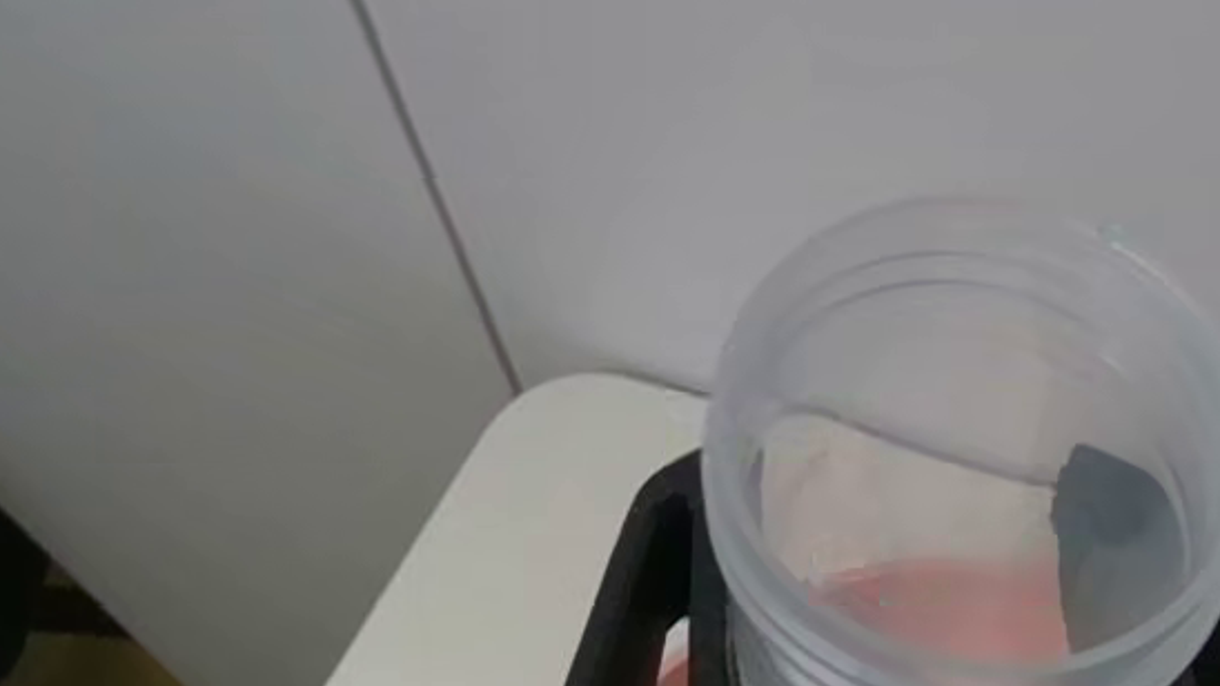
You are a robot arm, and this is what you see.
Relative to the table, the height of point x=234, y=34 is 10.6 cm.
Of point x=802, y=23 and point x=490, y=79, point x=802, y=23 is higher.
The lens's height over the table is 32.2 cm.
